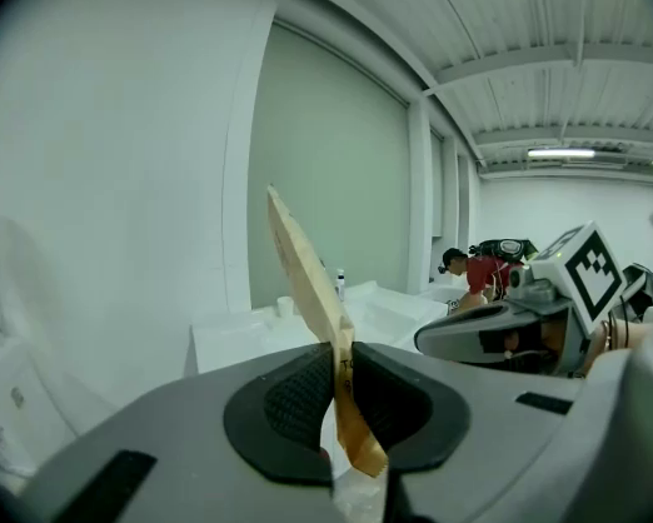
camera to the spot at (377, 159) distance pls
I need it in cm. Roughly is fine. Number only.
132
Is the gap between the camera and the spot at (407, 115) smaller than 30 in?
No.
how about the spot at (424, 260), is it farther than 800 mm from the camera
Yes.
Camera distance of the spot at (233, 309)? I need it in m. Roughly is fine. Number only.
0.68
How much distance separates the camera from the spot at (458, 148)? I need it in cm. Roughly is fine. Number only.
225
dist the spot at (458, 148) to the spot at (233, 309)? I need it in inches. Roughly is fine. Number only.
136
